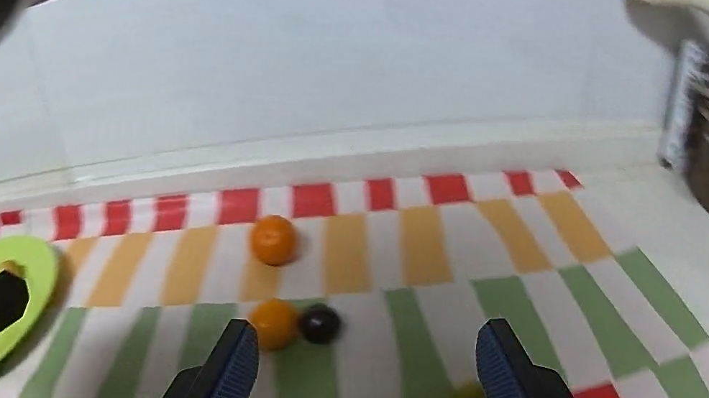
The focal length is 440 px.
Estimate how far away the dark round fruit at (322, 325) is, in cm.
29.0
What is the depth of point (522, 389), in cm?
8.3
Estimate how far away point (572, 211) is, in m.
0.398
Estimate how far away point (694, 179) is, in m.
0.412
